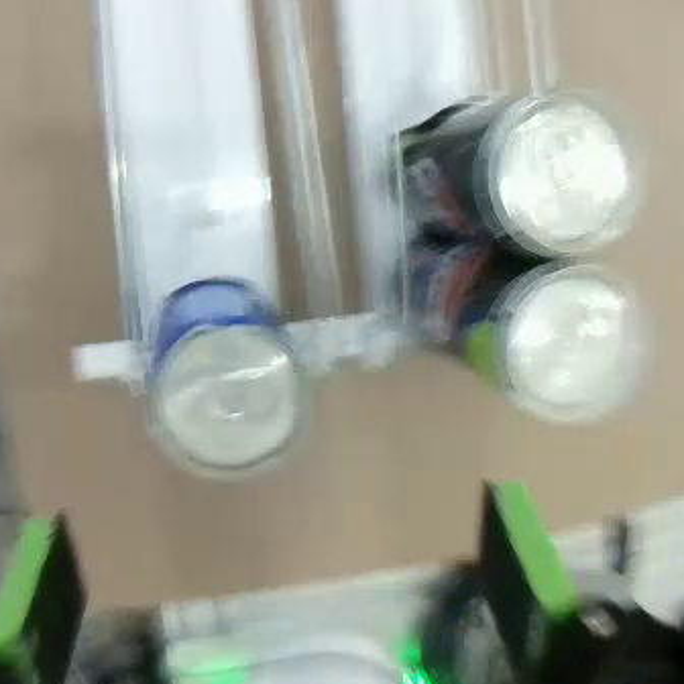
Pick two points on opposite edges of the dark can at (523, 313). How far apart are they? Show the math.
True size ≈ 4.7 cm
Edges: (505, 394), (536, 261)
Size in the image = √((536 − 505)² + (394 − 261)²) = 137 px
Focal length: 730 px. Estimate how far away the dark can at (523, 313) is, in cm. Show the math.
Distance = focal length × true size / size in the image = 730 × 4.7 / 137 = 25.0 cm
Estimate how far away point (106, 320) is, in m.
0.360
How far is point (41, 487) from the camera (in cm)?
37.1
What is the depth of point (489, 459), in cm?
39.7
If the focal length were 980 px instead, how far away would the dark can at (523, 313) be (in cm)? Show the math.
Distance = focal length × true size / size in the image = 980 × 4.7 / 137 = 33.6 cm
